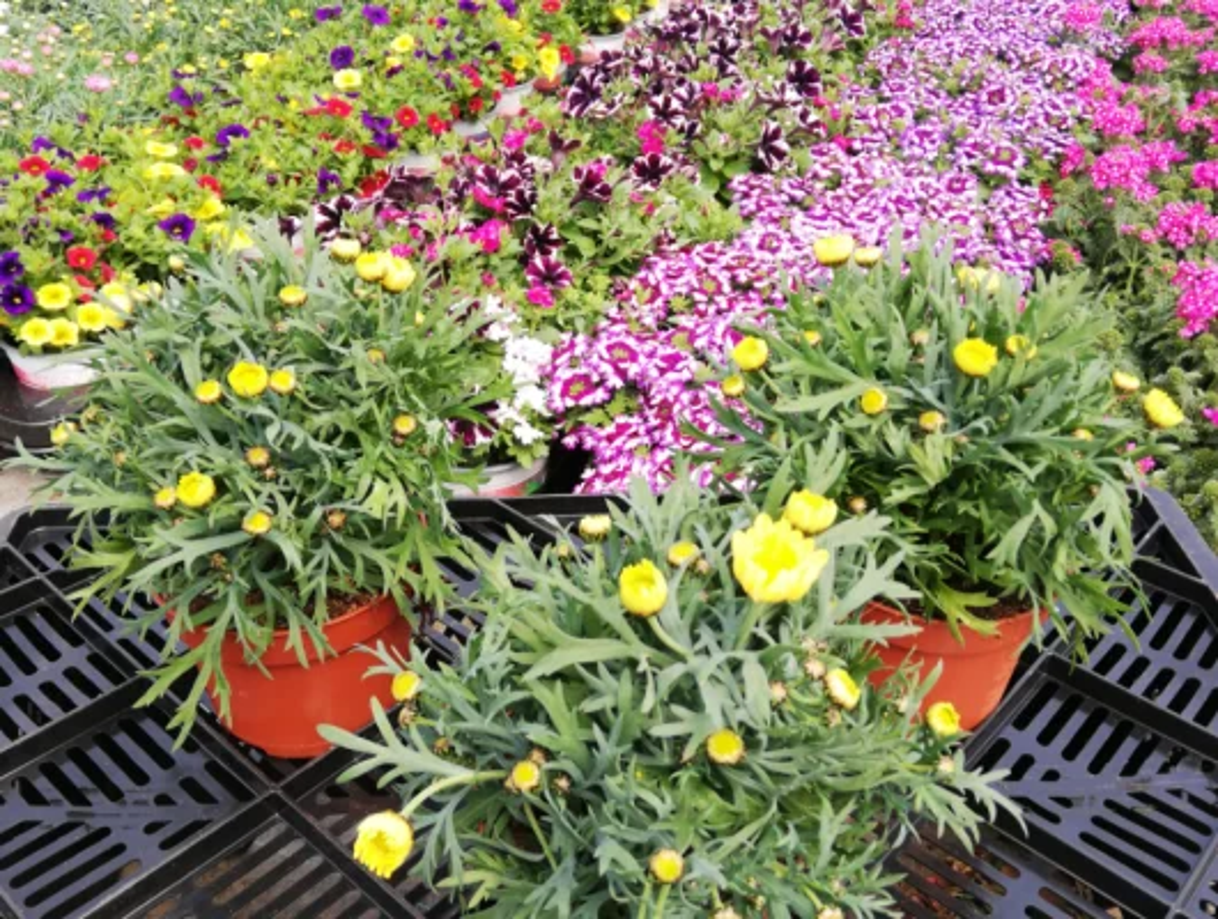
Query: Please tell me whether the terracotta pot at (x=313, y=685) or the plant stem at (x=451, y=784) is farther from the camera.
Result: the terracotta pot
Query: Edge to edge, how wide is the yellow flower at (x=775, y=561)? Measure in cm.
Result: roughly 4.3 centimetres
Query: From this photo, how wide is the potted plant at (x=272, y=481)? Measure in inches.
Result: roughly 11.7 inches
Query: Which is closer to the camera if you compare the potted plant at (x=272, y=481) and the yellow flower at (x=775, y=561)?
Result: the yellow flower
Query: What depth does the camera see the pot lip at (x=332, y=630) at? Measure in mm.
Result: roughly 964 millimetres
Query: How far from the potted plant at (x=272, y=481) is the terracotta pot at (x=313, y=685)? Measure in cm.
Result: roughly 13.3 centimetres
